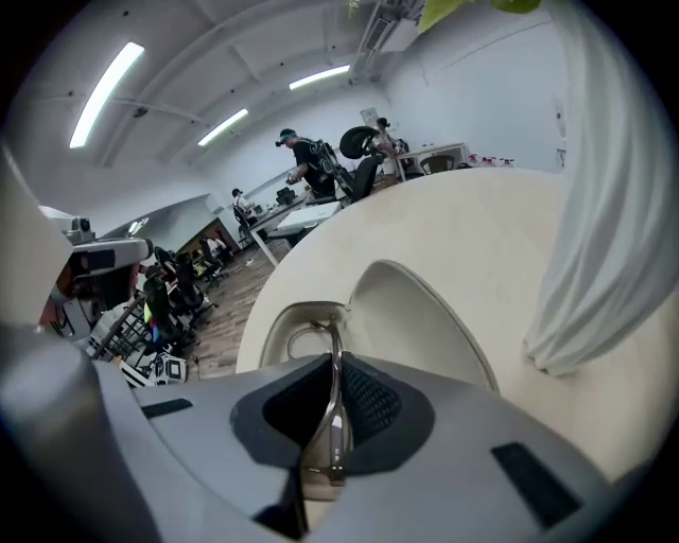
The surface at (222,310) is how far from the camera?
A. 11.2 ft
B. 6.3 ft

B

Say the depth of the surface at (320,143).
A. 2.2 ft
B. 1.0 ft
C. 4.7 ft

C

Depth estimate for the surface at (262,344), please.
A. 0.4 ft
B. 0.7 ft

B

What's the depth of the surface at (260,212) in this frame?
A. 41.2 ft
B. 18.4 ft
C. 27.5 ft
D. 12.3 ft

D

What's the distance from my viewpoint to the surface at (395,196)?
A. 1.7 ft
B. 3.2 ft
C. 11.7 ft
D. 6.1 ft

A

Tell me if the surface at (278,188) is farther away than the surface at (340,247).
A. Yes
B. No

A

